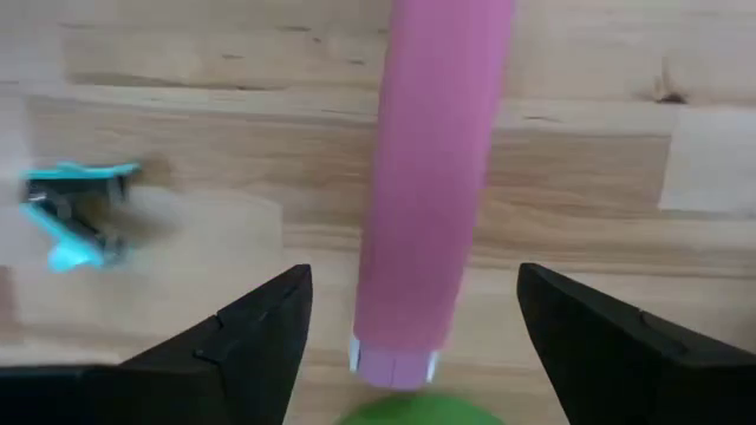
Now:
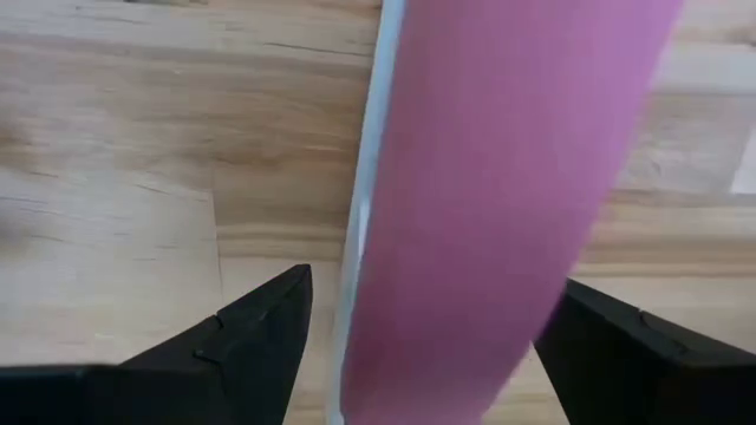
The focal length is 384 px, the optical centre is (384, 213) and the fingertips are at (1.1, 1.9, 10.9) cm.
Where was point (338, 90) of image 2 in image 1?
[364, 138]
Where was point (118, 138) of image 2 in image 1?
[227, 168]
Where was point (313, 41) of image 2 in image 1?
[347, 108]
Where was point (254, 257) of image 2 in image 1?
[307, 248]
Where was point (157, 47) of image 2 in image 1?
[254, 114]
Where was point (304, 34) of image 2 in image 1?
[341, 104]
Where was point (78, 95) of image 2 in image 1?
[207, 143]
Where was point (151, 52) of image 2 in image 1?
[250, 117]
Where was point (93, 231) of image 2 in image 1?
[205, 228]
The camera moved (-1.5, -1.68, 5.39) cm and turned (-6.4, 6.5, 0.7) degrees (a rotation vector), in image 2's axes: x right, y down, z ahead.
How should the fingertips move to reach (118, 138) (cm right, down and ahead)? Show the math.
Match in image 1: (227, 168)
Lens distortion: small
Corrected for the turn = (227, 168) rotated by (6.4, -6.5, -0.7) degrees = (169, 122)
Disparity in x = 169 - 118 = 51 px
Pixels from centre = 169 - 384 = -215 px
Depth = (focal length * move right - pixels from centre * move ahead) / disparity = (384 * (-1.5) - (-215) * 5.39) / 51 = (-576 - (-1158.85)) / 51 = 582.85 / 51 = 11.4 cm
Right of the camera = (x - centre x) * depth / focal length = (118 - 384) * 11.4 / 384 = -7.9 cm
Down from the camera = (y - centre y) * depth / focal length = (138 - 213) * 11.4 / 384 = -2.2 cm
Offset = (right, down, depth) - fingertips = (-7.9, -2.2, 11.4) - (1.1, 1.9, 10.9) = (-9.0, -4.1, 0.5) cm
Between the fingers? no
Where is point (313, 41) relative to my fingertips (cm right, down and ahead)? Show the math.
Match in image 1: (347, 108)
Lens distortion: small
Corrected for the turn = (347, 108) rotated by (6.4, -6.5, -0.7) degrees = (298, 59)
Disparity in y = 59 - 41 = 18 px
Pixels from centre = 59 - 213 = -154 px
Depth = (focal length * move down - pixels from centre * move ahead) / disparity = (384 * (-1.68) - (-154) * 5.39) / 18 = (-645.12 - (-830.06)) / 18 = 184.94 / 18 = 10.3 cm
Right of the camera = (x - centre x) * depth / focal length = (313 - 384) * 10.3 / 384 = -1.9 cm
Down from the camera = (y - centre y) * depth / focal length = (41 - 213) * 10.3 / 384 = -4.6 cm
Offset = (right, down, depth) - fingertips = (-1.9, -4.6, 10.3) - (1.1, 1.9, 10.9) = (-3.0, -6.5, -0.6) cm
Between the fingers? no
